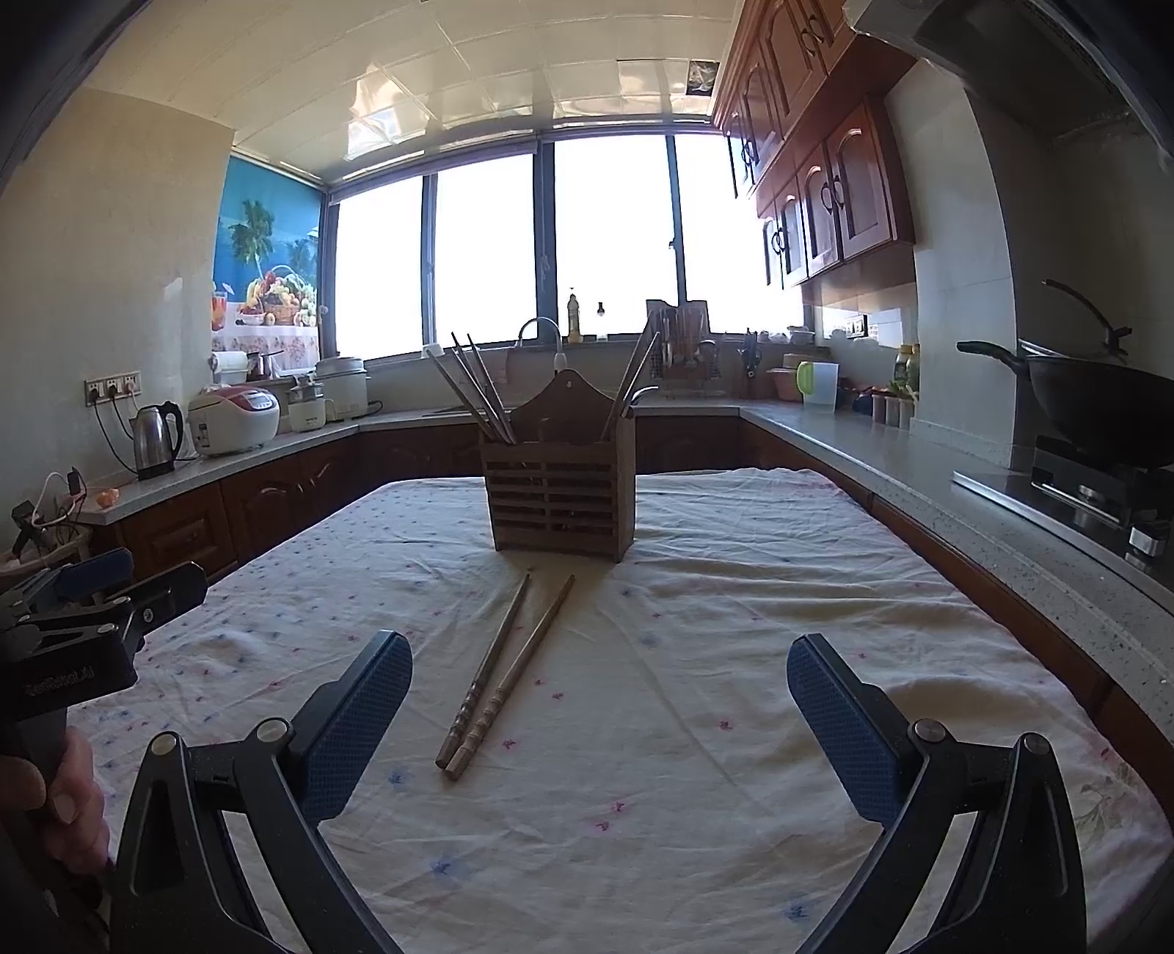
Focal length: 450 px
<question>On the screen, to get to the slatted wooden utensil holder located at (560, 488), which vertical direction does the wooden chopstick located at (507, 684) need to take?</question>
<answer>up</answer>
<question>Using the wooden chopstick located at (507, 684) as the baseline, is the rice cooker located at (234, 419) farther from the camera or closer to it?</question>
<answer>farther</answer>
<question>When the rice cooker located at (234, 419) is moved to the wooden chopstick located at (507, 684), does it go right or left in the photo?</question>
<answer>right</answer>
